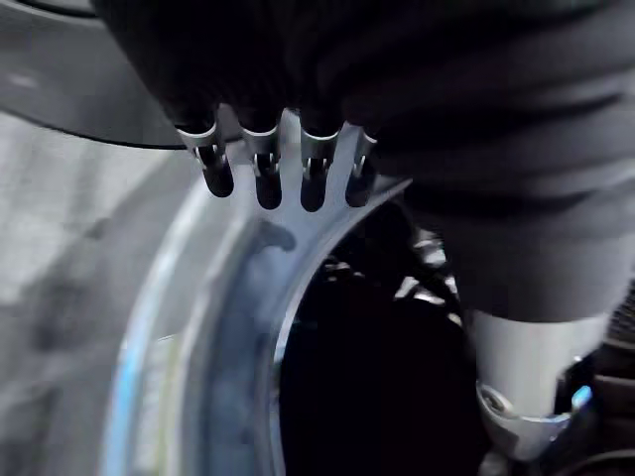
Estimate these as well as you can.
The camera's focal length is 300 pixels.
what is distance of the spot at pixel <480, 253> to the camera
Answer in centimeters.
About 6 centimeters from the camera.
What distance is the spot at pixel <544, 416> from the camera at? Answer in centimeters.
About 8 centimeters from the camera.
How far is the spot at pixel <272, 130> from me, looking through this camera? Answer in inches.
Close to 5 inches.
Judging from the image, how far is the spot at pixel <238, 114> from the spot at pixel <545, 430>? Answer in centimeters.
Just about 14 centimeters.
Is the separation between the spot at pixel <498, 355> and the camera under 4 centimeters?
No
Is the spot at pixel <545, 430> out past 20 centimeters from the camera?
No
